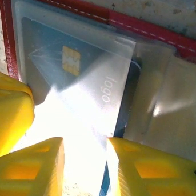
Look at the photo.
### The dark blue card at (71, 74) closer than 2 cm to the fingertips? Answer in JSON.
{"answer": false}

